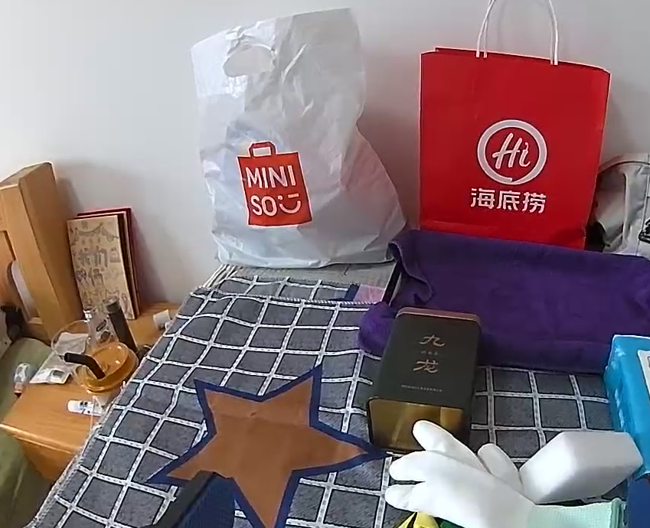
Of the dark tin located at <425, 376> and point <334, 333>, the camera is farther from point <334, 333>.
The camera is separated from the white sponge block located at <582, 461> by 9.4 in.
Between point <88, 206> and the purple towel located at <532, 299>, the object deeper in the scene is point <88, 206>.
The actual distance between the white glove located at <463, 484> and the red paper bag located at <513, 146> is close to 16.4 in.
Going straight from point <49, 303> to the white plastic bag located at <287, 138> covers 27.0 in.
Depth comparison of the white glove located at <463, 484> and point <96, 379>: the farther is point <96, 379>.
